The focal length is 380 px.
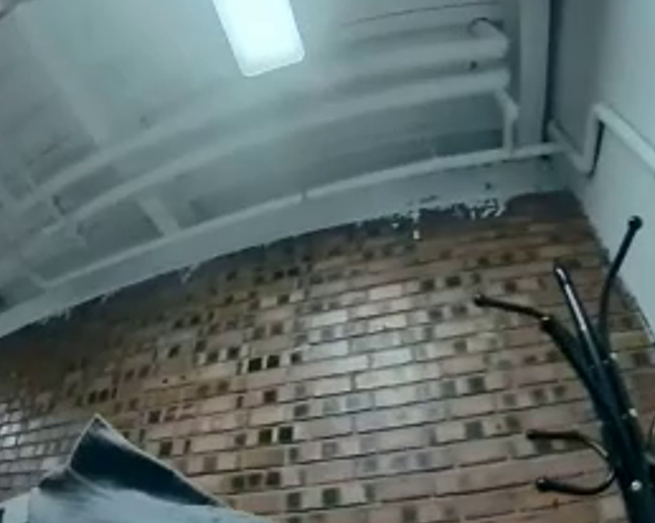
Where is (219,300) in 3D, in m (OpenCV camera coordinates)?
(-0.398, 0.133, 1.428)

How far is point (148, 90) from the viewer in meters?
1.624

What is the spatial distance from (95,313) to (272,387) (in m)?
1.128

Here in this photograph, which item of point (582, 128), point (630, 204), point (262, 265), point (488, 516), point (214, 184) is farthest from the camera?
point (214, 184)

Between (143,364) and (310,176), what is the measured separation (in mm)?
1109

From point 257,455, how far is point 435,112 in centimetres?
150.3

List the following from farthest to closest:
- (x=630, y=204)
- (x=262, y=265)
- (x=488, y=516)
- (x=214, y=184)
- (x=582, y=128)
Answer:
1. (x=214, y=184)
2. (x=262, y=265)
3. (x=582, y=128)
4. (x=630, y=204)
5. (x=488, y=516)

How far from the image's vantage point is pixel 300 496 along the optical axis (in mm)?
806

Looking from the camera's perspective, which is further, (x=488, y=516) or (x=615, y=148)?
(x=615, y=148)

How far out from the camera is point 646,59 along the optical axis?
2.394 feet

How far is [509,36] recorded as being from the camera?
1.296 m

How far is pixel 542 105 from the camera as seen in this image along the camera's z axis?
4.475ft

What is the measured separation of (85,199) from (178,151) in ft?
2.026

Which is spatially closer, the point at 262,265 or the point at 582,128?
the point at 582,128

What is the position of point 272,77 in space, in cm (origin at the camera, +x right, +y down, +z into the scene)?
(-20.0, -65.2, 139.6)

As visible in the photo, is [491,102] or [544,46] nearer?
[544,46]

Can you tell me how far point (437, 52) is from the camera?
1.243 meters

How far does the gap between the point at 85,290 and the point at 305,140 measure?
51.59 inches

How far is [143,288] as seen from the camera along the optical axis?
1.685 meters

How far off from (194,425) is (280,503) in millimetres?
395

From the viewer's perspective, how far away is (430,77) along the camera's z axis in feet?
4.403

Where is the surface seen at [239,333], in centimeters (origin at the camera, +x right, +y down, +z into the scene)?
(-29.4, 22.9, 126.7)

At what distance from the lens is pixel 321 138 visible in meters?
1.766
